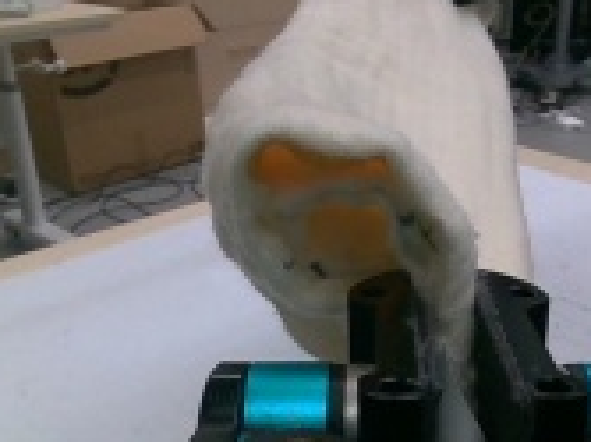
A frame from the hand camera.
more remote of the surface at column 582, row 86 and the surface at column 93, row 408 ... the surface at column 582, row 86
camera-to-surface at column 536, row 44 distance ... 378 cm
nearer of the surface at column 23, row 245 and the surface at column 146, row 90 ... the surface at column 23, row 245
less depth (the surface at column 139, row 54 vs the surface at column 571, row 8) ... the surface at column 139, row 54
